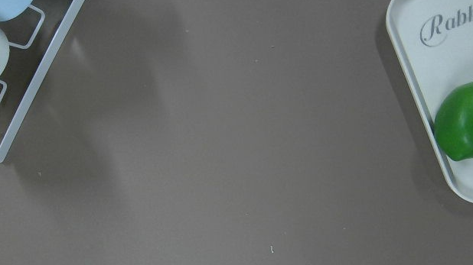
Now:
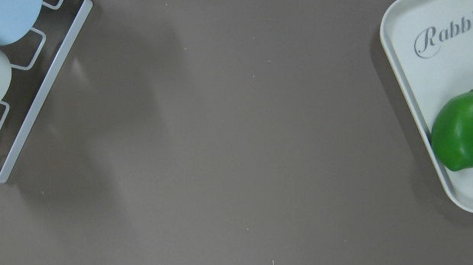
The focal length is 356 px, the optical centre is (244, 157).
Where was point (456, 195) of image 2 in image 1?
[457, 186]
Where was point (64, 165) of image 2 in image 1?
[62, 146]
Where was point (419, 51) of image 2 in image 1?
[424, 39]
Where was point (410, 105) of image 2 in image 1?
[414, 93]
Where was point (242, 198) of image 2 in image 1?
[242, 183]
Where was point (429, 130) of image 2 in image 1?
[433, 120]
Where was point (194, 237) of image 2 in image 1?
[192, 222]
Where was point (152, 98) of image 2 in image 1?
[153, 81]
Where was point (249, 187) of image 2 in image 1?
[249, 173]
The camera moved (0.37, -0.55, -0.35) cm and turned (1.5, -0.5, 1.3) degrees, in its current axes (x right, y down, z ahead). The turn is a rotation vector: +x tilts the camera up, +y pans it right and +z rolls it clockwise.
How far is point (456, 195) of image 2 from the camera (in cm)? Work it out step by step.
Match in image 1: (457, 186)
Lens distortion: small
With the camera's turn undone = (457, 186) rotated by (-1.5, 0.5, -1.3) degrees = (462, 191)
Disparity in x = 462 − 456 = 6 px, too small to triangulate
Depth by eye ≈ 34.6 cm
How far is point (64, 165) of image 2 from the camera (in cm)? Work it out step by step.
Match in image 1: (62, 146)
Lens distortion: small
With the camera's turn undone = (62, 146) rotated by (-1.5, 0.5, -1.3) degrees = (66, 159)
Disparity in y = 159 − 165 = -6 px, too small to triangulate
Depth by eye ≈ 39.1 cm
